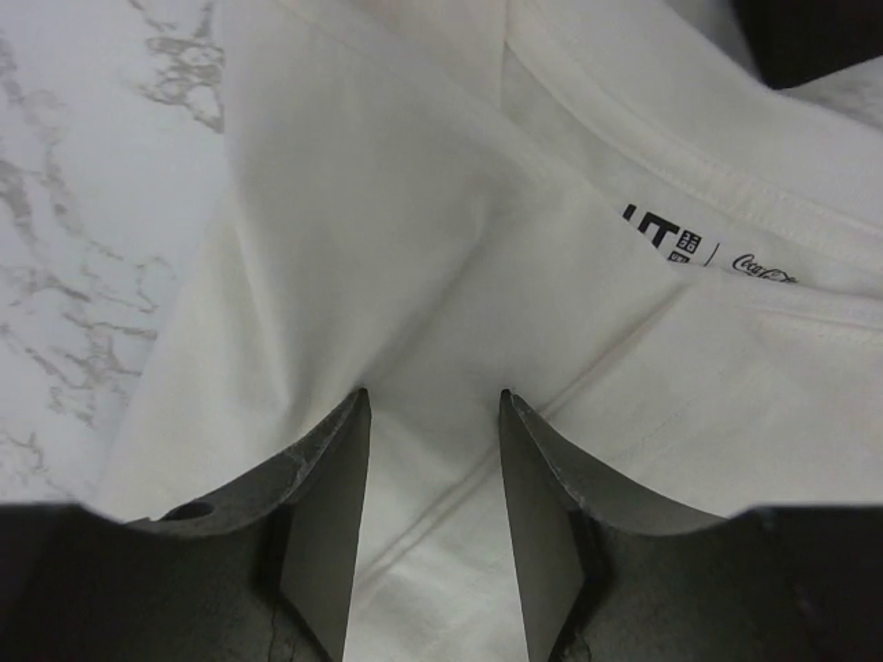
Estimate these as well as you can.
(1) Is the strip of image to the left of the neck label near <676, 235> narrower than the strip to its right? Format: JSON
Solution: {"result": "no"}
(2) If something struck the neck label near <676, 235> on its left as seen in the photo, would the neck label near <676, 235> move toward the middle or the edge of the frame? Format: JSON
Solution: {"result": "the edge"}
